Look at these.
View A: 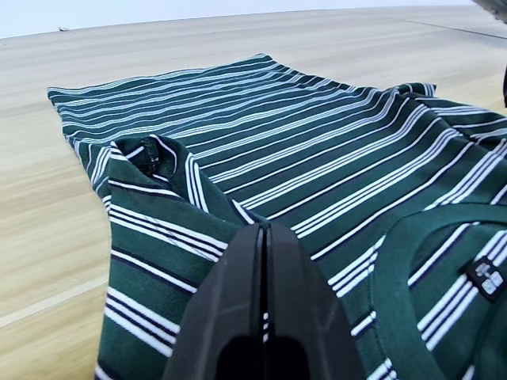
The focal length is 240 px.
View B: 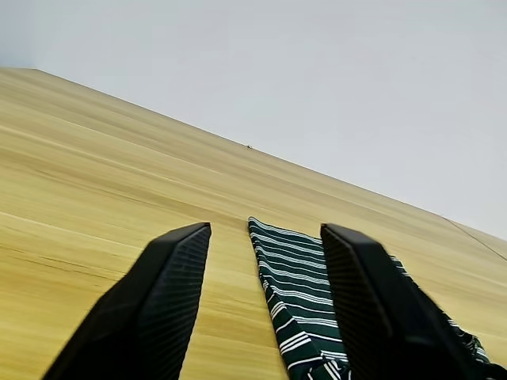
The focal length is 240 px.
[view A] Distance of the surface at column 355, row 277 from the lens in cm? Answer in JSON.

{"result_cm": 12.5}

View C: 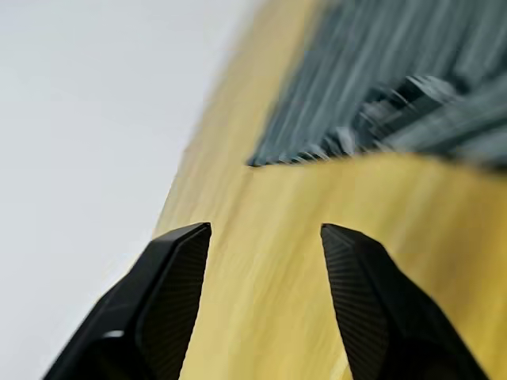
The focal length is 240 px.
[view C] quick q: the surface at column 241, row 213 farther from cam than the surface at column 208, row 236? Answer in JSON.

{"result": true}

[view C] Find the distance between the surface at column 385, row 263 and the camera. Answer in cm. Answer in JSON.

{"result_cm": 6.5}

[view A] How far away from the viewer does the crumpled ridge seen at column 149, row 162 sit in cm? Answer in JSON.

{"result_cm": 17.9}

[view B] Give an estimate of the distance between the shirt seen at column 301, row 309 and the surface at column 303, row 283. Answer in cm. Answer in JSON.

{"result_cm": 4.5}

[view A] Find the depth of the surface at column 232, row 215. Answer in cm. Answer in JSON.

{"result_cm": 13.3}

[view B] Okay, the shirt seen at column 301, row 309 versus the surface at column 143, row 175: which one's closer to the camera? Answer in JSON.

{"result": "shirt seen at column 301, row 309"}

